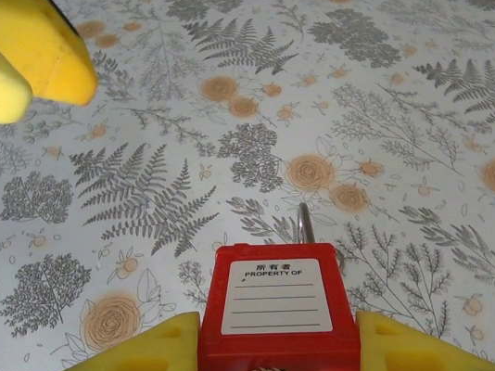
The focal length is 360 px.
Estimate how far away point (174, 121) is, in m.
0.362
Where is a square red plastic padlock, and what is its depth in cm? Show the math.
Position in the image: (276, 313)
Edge pixels: (201, 327), (356, 327)
Apparent size = 356 - 201 = 155 px
Physical size ≈ 3.6 cm
Distance = focal length * physical size / apparent size = 360 * 3.6 / 155 = 8.4 cm
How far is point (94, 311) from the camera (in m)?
0.254
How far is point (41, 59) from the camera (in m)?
0.169
